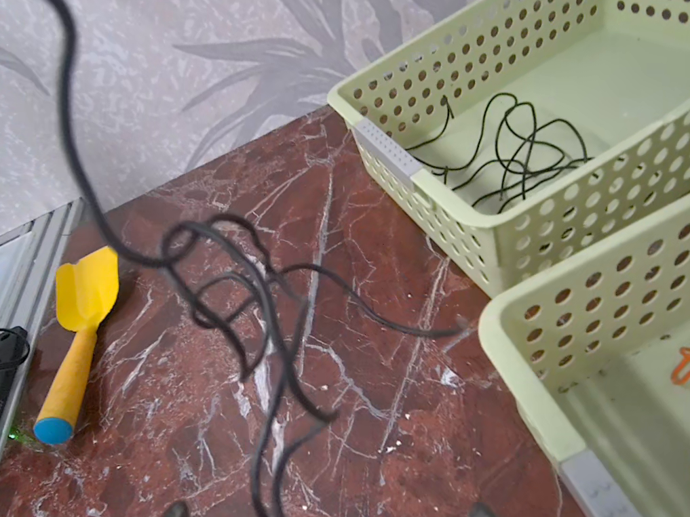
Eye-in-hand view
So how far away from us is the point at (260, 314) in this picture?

36.1 centimeters.

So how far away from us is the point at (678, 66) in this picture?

38.4 centimeters.

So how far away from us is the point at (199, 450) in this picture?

29.8 centimeters.

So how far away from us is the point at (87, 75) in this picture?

52.6 centimeters.

